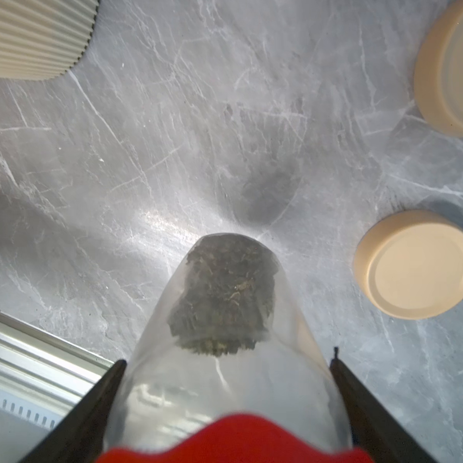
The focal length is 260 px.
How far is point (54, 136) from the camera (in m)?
0.215
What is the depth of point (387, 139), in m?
0.189
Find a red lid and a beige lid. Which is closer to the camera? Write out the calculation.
Red lid: pixel (235, 441), depth: about 5.5 cm
Beige lid: pixel (415, 264), depth: about 19.8 cm
Depths: 5.5 < 19.8
Closer to the camera: red lid
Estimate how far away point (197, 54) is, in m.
0.184
